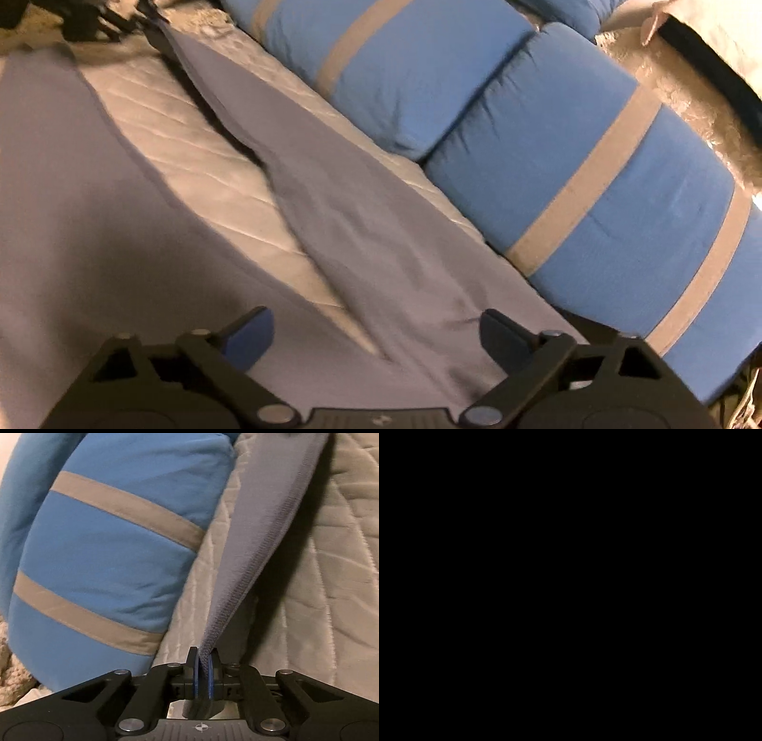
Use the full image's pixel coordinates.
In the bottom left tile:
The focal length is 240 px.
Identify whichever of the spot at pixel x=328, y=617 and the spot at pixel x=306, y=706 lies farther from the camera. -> spot at pixel x=328, y=617
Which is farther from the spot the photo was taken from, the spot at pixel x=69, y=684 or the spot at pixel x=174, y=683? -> spot at pixel x=69, y=684
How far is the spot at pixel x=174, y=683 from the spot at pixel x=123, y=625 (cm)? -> 30.7
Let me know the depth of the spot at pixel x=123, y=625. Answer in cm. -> 38.5
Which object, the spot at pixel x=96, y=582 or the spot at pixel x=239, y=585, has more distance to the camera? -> spot at pixel x=96, y=582
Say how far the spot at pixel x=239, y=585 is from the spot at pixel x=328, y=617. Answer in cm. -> 6.8
